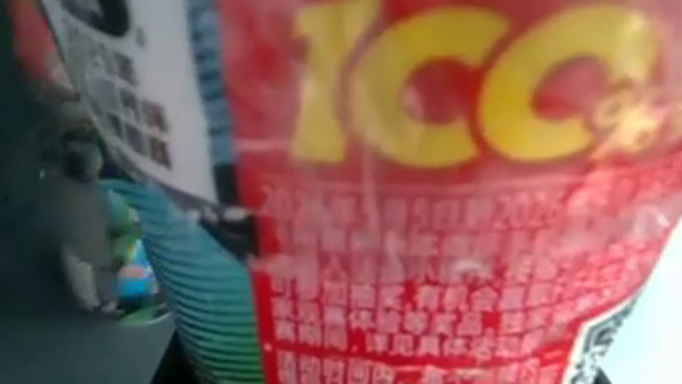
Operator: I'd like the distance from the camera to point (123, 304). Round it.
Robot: Approximately 34 centimetres.
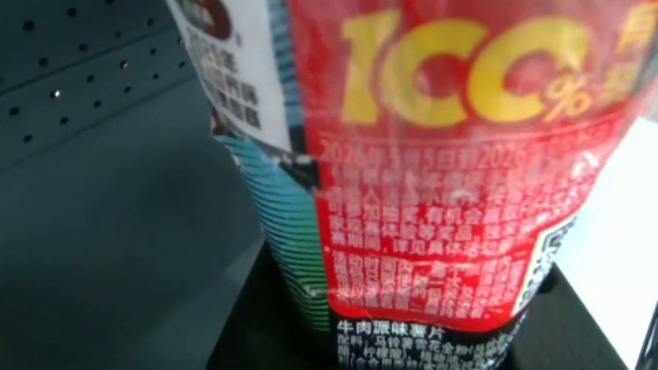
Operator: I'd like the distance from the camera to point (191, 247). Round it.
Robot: Approximately 31 centimetres.
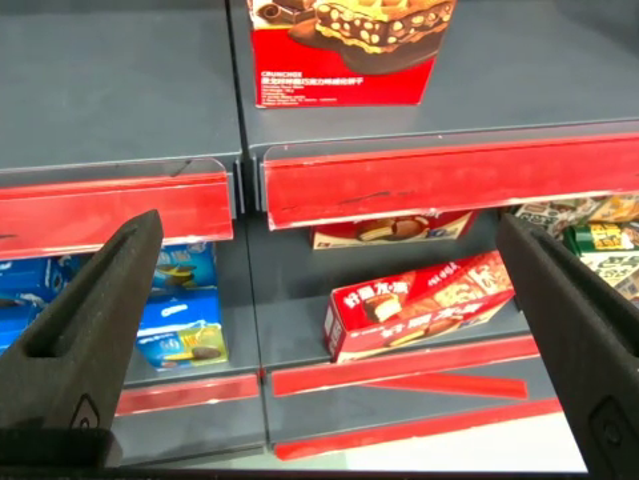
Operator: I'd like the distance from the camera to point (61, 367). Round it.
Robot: Approximately 7 centimetres.
